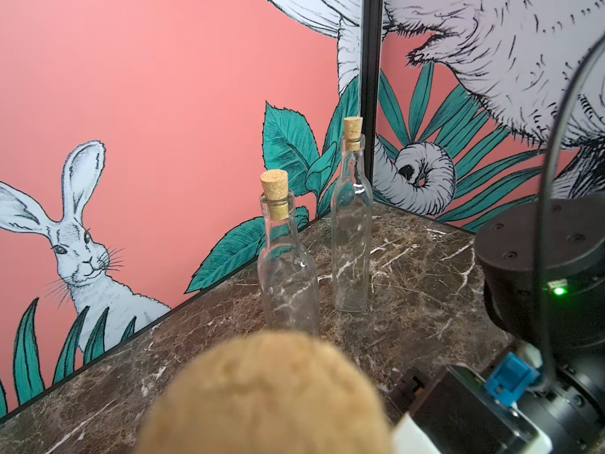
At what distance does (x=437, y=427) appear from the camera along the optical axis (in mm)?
108

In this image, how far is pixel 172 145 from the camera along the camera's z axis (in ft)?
1.516

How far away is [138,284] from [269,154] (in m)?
0.332

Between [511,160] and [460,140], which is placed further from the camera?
[460,140]

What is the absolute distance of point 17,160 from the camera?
0.336 meters

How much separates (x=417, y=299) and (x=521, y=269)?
0.361 meters

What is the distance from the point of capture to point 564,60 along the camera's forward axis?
496 millimetres

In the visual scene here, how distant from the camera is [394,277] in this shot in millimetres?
536

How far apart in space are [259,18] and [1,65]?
1.191ft

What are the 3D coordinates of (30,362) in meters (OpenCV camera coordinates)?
(-0.386, 0.179, 0.399)

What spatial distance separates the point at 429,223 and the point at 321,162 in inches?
11.00

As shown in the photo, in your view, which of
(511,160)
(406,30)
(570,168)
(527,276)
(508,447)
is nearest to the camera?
(508,447)

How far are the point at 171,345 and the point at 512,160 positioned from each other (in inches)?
27.25

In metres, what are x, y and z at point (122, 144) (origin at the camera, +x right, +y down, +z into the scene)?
(-0.256, -0.108, 0.411)

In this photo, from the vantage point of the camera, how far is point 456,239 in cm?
61.8

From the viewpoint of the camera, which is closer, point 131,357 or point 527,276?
point 527,276

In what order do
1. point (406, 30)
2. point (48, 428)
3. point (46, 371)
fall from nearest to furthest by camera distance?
point (48, 428) → point (46, 371) → point (406, 30)

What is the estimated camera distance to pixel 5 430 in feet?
1.160

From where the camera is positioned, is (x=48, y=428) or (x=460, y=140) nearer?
(x=48, y=428)

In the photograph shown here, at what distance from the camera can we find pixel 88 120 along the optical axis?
37.6 centimetres

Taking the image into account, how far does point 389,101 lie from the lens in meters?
0.731

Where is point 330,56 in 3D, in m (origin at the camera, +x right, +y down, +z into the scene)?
(0.058, -0.343, 0.650)

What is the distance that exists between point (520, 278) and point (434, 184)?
2.061 feet
